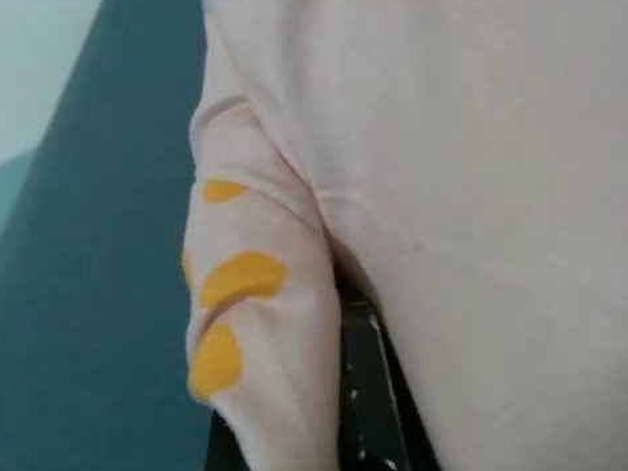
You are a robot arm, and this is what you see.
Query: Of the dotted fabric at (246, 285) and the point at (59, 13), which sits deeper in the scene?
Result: The point at (59, 13) is farther.
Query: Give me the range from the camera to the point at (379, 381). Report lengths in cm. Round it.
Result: Around 7 cm.
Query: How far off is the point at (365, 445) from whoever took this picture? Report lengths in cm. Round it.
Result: The camera is 6 cm from the point at (365, 445).
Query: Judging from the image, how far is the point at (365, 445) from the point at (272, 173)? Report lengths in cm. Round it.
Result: 5 cm or so.
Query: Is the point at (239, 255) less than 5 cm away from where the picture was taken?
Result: no
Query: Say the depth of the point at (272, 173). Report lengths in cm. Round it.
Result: Roughly 9 cm from the viewpoint.
